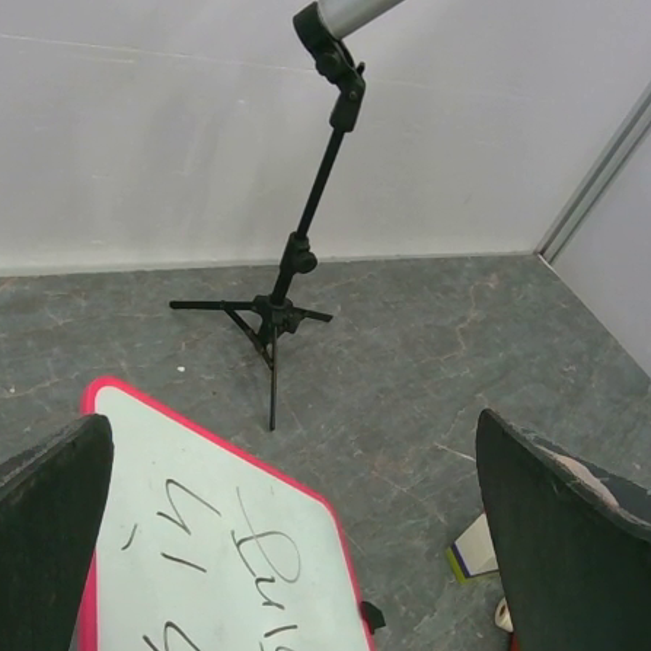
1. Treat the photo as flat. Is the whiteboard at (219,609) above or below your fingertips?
below
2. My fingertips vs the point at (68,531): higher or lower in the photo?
higher
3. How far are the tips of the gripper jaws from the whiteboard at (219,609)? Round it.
0.23 metres
